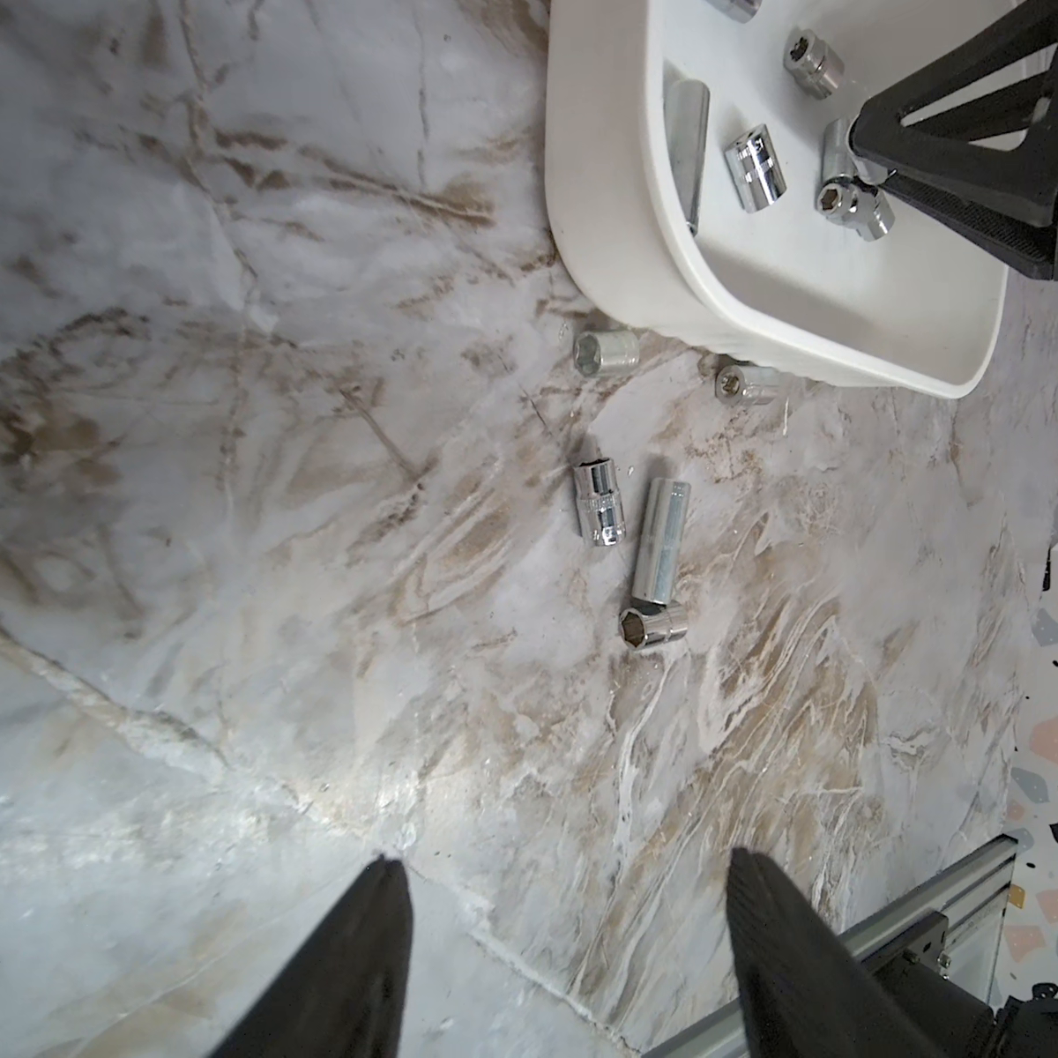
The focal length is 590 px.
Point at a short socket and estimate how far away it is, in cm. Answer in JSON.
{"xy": [598, 504], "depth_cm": 21.6}
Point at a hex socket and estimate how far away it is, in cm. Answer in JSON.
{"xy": [651, 627], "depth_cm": 25.6}
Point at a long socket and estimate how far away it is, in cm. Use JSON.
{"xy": [661, 540], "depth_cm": 23.7}
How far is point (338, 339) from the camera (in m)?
0.168
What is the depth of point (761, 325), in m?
0.175
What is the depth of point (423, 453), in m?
0.187
